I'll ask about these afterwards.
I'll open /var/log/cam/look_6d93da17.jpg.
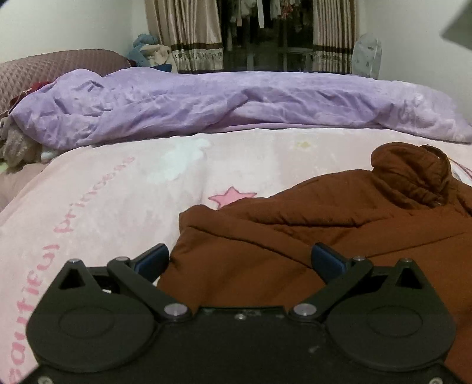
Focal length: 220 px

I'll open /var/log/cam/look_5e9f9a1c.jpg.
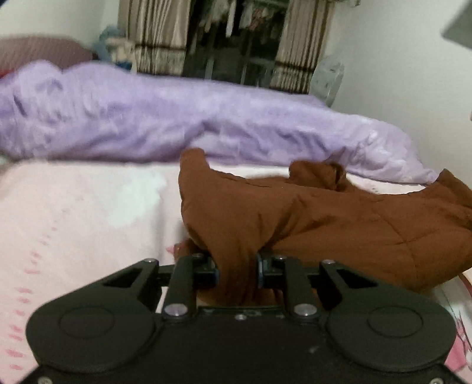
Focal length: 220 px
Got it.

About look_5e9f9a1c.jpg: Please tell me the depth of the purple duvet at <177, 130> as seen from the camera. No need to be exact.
19 inches or so.
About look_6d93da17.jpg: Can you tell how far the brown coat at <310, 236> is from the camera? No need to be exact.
Looks like 7 inches.
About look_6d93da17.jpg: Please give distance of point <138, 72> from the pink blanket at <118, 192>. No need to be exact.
Roughly 53 inches.
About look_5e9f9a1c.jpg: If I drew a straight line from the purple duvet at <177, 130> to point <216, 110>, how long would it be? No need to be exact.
About 7 inches apart.
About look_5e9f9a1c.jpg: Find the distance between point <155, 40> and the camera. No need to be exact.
Somewhere near 69 inches.
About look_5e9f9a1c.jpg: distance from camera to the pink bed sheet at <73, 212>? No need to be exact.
I'd estimate 11 inches.
